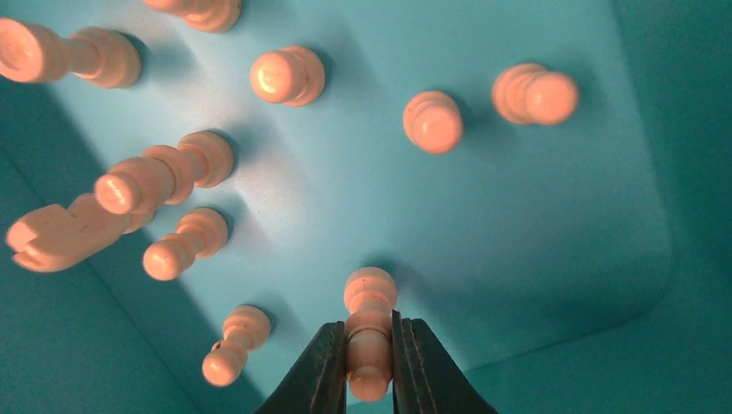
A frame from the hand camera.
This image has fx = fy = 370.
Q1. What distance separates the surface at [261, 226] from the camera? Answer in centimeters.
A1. 12.4 centimetres.

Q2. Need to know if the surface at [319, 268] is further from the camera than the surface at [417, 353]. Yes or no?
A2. Yes.

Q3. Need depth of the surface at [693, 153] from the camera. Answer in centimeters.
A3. 8.6 centimetres.

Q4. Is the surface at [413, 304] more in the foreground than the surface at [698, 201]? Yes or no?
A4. No.

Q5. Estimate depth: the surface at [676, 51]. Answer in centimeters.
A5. 7.8 centimetres.

